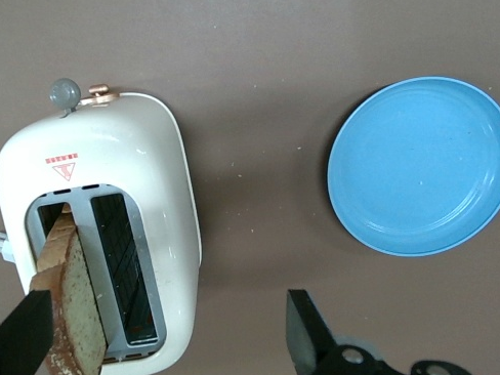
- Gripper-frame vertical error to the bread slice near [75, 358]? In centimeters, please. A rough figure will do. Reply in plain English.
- The TCP, moving up or down in the gripper's frame to center on the bread slice near [75, 358], needs to go 8 centimeters down.
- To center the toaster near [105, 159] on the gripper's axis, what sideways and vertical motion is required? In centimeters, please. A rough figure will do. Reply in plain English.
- The alignment correction needed for the toaster near [105, 159] in the gripper's own frame is 5 centimeters to the left and 4 centimeters up.
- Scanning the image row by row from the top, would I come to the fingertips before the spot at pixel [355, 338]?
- Yes.
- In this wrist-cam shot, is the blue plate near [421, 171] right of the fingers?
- Yes
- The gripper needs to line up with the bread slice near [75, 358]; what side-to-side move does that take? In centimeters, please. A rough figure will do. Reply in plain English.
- The left-right offset of the bread slice near [75, 358] with respect to the end effector is 7 centimeters to the left.
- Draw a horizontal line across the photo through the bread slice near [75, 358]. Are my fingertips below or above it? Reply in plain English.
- The fingertips appear above the bread slice near [75, 358] in the photo.
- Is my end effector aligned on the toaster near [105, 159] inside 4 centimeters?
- No
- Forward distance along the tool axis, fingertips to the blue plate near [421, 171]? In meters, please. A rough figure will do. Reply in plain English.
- Only counting the approach direction, the blue plate near [421, 171] is forward of the fingertip plane by 0.28 meters.
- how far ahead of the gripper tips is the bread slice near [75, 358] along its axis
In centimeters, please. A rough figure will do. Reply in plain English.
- The axial distance from the jaws to the bread slice near [75, 358] is 8 centimeters.
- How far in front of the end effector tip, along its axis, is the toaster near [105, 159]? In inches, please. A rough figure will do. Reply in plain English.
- Projected onto the approach axis, the distance from the fingertips to the toaster near [105, 159] comes to 5 inches.
